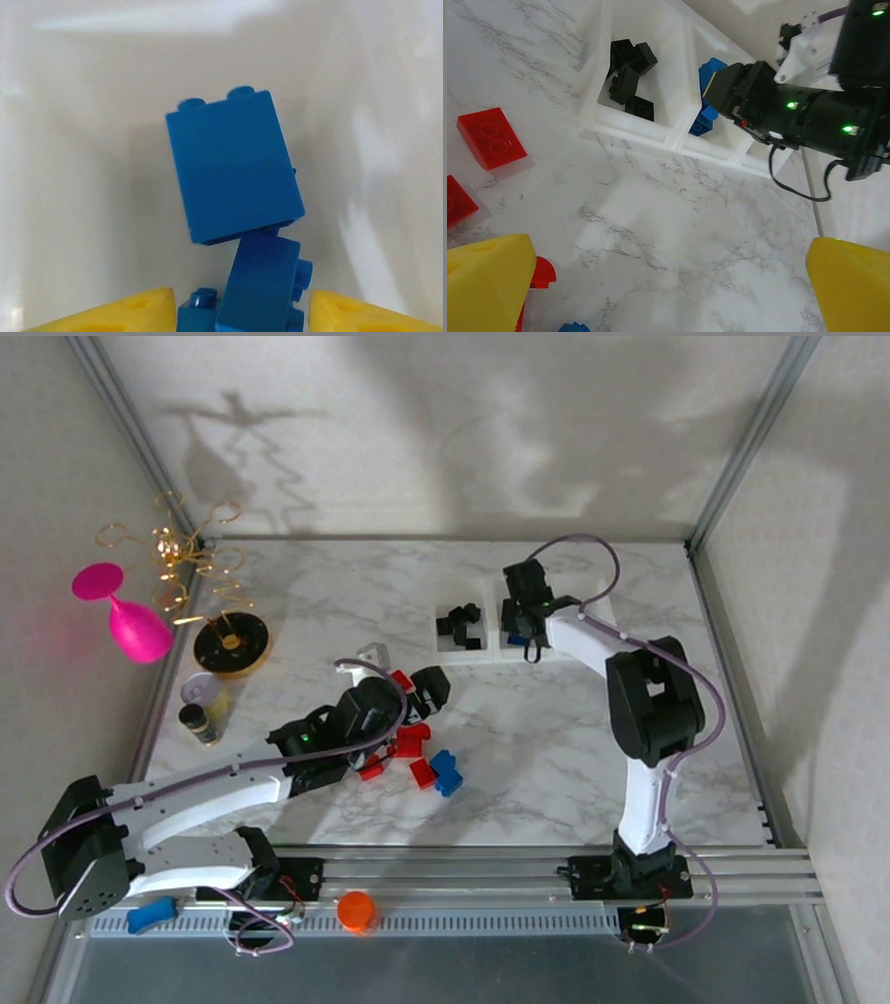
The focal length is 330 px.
Input: How far ahead of your fingertips is the blue bricks at (233,170), counting only the way the gripper faces (m)?
Output: 0.015 m
Input: My hand camera: how far up or down to the blue bricks at (233,170) from my aim?
1. up by 0.036 m
2. down by 0.036 m
Output: 1
Input: sideways move needed to align with the blue bricks at (233,170) (m)?
Output: Left by 0.003 m
